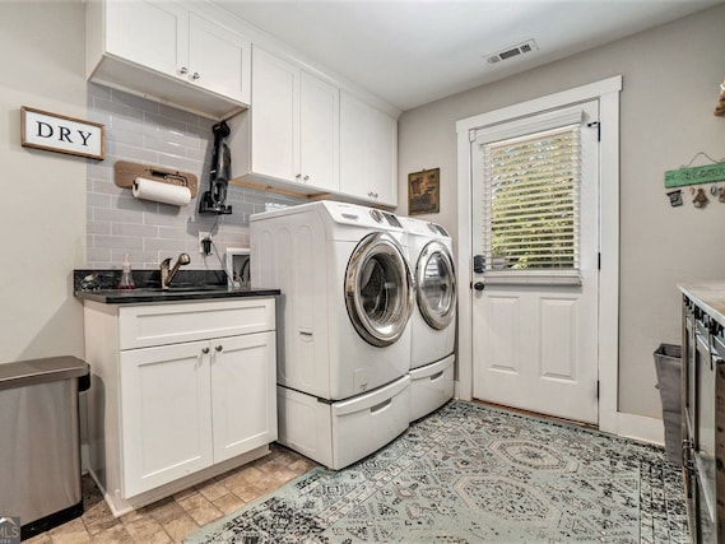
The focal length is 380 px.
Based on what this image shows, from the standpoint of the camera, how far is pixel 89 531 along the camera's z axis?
4.86 ft

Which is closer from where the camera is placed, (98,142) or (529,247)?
(98,142)

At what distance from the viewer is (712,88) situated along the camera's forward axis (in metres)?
2.22

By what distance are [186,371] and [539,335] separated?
2.36 m

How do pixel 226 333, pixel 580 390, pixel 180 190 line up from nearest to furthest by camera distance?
pixel 226 333 < pixel 180 190 < pixel 580 390

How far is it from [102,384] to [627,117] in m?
3.34

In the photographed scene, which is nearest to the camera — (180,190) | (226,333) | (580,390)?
(226,333)

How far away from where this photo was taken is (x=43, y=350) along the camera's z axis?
1830 mm

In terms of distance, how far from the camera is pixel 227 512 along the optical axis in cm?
162

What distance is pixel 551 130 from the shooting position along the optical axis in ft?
8.97

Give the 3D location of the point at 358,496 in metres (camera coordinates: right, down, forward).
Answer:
(-0.02, 1.05, 1.76)

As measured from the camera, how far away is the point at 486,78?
2.95 metres

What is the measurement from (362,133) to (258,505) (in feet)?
8.92

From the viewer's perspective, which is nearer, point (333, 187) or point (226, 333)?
point (226, 333)

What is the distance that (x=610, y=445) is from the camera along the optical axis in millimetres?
2318

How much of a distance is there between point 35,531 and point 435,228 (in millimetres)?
2764

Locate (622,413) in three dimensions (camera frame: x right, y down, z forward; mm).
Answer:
(1656, 905, 2488)

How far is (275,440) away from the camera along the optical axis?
2.10 meters

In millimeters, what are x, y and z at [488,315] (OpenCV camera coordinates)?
(985, 341, 3013)

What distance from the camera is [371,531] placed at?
152 cm

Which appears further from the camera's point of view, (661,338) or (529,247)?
(529,247)

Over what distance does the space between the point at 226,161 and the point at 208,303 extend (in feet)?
3.54

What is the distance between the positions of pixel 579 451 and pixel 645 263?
122 cm
